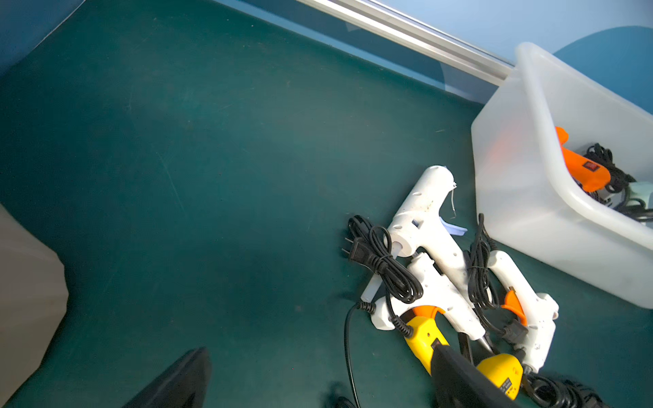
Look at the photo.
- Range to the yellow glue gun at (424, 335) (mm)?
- 204 mm.
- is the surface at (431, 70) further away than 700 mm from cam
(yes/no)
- No.
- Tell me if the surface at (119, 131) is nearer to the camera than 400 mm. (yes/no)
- Yes.
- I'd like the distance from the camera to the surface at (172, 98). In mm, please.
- 271 mm.
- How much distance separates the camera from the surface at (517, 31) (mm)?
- 382 mm.
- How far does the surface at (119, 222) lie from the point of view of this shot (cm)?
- 20.5 cm.
